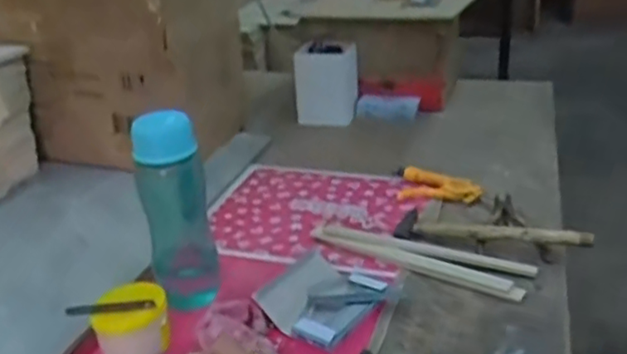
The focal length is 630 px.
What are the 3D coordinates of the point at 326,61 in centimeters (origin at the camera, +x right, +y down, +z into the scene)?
(2.6, -23.4, 128.4)

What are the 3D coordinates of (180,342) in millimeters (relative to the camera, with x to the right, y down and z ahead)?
(-143, 178, 680)

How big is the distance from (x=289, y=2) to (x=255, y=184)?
157.8 cm

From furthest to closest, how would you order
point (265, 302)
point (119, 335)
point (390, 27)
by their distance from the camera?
point (390, 27) > point (265, 302) > point (119, 335)

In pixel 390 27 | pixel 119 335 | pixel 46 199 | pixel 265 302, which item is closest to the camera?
pixel 119 335

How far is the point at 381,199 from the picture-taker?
3.193 ft

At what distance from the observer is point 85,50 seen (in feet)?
3.33

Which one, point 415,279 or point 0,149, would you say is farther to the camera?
point 0,149

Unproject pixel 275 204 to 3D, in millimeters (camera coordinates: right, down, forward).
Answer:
(-59, 42, 988)

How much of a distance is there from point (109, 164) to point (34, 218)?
0.628ft

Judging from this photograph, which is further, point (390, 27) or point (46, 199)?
point (390, 27)

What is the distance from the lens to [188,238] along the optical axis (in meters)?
0.75

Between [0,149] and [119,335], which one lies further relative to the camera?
[0,149]

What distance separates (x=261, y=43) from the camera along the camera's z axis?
2.15m

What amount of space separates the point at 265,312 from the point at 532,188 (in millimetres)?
569

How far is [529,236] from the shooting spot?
797 millimetres

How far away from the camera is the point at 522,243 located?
79.8 cm

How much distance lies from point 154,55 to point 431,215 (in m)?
0.48

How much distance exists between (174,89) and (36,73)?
10.38 inches

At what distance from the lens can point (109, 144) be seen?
1.10 metres

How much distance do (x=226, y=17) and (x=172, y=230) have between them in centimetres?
53.4

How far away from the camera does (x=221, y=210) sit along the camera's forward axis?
0.98 m

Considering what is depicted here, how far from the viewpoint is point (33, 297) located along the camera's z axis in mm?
776
